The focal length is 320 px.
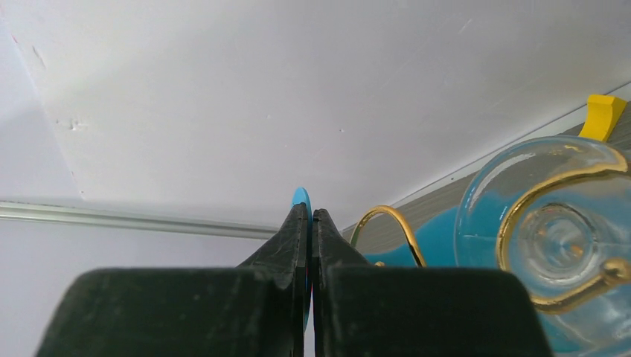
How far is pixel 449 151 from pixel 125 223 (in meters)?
0.68

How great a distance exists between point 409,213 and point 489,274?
62.8 cm

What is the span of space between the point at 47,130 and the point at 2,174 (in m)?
0.21

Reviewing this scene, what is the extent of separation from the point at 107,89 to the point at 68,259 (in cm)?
49.0

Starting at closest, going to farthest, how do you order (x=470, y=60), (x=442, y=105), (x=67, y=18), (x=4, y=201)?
1. (x=67, y=18)
2. (x=470, y=60)
3. (x=442, y=105)
4. (x=4, y=201)

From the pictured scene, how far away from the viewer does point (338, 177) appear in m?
0.57

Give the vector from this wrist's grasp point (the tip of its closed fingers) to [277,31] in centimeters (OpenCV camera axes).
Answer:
(-3.3, -15.0, 13.8)

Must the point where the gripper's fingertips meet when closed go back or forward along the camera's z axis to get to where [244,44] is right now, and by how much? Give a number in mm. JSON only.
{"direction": "forward", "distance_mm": 151}

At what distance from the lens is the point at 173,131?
42.8cm

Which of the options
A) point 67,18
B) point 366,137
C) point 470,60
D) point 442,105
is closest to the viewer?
point 67,18

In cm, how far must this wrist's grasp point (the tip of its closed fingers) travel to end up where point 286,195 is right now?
50.0

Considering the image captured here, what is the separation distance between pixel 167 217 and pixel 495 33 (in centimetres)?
71.2

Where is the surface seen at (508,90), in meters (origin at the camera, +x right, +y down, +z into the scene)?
(0.221, -0.103, 0.369)

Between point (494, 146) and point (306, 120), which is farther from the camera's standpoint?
point (494, 146)

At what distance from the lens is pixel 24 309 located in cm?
59.7

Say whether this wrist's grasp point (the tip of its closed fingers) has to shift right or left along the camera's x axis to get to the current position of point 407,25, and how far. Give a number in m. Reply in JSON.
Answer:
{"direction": "right", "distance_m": 0.084}

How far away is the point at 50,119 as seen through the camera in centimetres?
39.9

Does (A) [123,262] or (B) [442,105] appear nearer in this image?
(B) [442,105]

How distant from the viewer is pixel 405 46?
30.7cm

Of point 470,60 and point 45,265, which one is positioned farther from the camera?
point 45,265

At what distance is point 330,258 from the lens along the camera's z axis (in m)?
0.09

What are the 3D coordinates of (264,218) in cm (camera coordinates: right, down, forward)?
(-12.5, 9.2, 76.5)

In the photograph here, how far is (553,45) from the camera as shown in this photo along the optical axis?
0.31 meters

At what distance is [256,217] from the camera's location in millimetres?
763

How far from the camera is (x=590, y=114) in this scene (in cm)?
36.1

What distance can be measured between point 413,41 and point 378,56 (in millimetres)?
35

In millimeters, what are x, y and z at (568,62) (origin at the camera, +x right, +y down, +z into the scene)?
(262, -122, 331)
